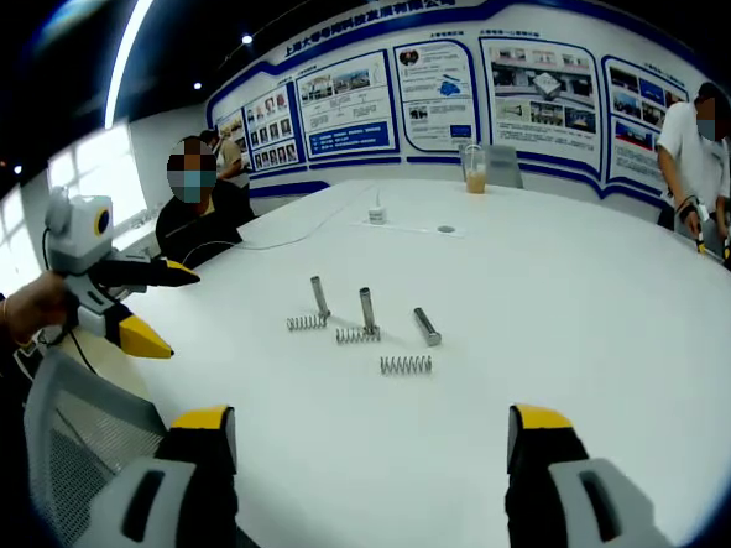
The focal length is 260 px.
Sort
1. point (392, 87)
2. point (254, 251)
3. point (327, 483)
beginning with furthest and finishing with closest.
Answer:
point (392, 87) → point (254, 251) → point (327, 483)

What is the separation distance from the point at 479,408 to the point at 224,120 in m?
4.769

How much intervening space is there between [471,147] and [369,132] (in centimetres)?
184.7

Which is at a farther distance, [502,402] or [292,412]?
[292,412]

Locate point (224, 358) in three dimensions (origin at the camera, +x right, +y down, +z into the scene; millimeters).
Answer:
(-183, 106, 288)

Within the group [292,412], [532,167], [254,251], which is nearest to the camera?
[292,412]

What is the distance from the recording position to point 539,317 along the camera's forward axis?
275mm

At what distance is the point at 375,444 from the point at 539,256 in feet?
1.395

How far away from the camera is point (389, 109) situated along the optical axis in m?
2.055

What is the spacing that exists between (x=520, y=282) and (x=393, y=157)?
7.480 feet

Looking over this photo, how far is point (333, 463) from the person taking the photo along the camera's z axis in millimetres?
167

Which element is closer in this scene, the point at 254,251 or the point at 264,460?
the point at 264,460

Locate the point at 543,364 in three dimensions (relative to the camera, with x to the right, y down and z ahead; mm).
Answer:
(187, 93, 214)

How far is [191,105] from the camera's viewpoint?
322.1 cm

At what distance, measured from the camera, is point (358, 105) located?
2181 mm

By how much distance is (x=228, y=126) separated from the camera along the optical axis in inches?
130.62

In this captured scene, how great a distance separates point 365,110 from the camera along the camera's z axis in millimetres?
2177

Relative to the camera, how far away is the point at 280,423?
20.4 centimetres

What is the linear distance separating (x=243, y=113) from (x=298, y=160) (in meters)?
1.386

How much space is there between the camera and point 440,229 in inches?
21.94

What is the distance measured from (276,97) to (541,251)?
3.407 m

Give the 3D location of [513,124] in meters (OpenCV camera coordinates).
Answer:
(1.147, -1.198, 1.551)

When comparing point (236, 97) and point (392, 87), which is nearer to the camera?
point (392, 87)
